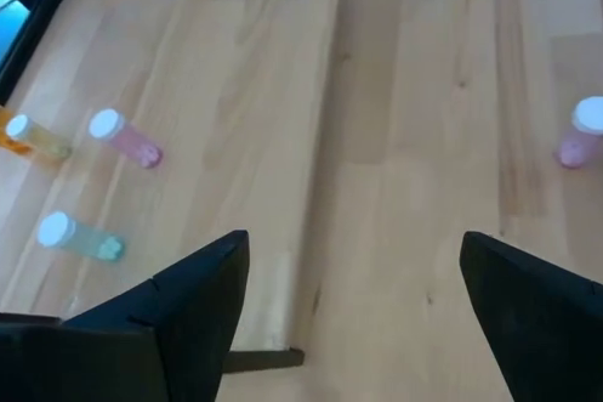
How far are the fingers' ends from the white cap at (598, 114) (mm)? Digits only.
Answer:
243
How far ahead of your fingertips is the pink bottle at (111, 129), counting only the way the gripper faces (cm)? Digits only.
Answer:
20.9
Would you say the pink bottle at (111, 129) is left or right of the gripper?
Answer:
left
